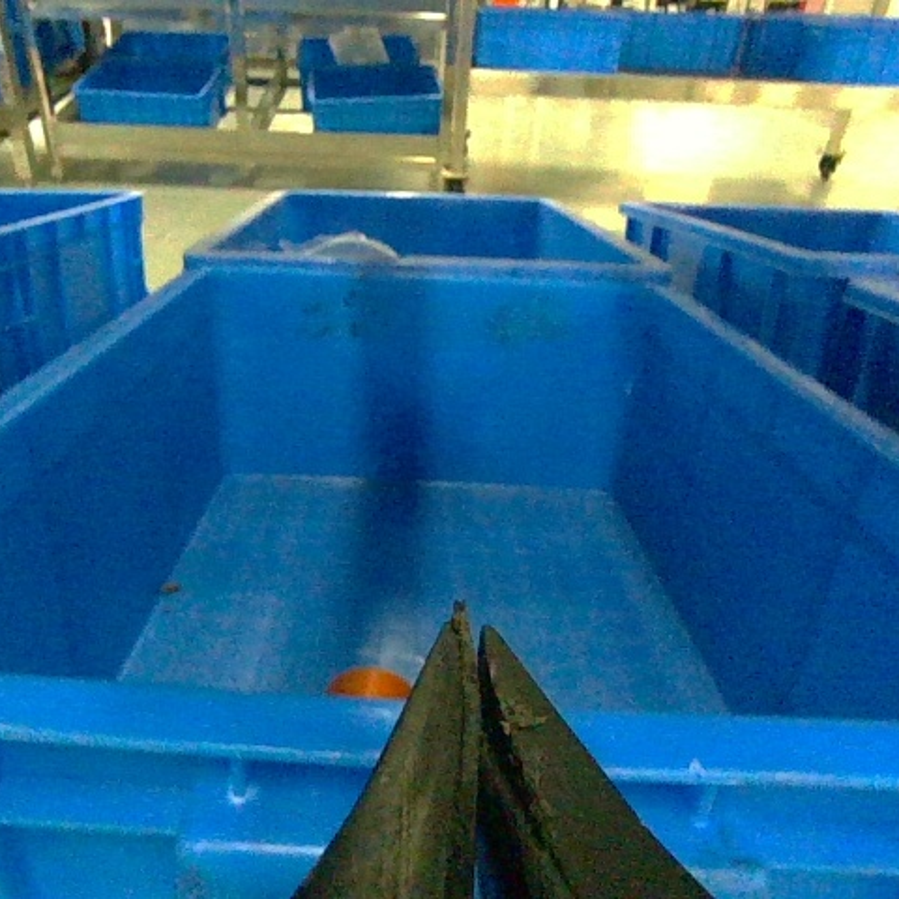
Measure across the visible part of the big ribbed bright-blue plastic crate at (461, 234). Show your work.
Physical size: about 34.6 cm
Opposite edges: (228, 227), (621, 240)
Size in pixels = sqrt((621 - 228)^2 + (240 - 227)^2) = 393 px
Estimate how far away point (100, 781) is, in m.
0.14
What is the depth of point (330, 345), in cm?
52.7
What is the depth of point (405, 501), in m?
0.54
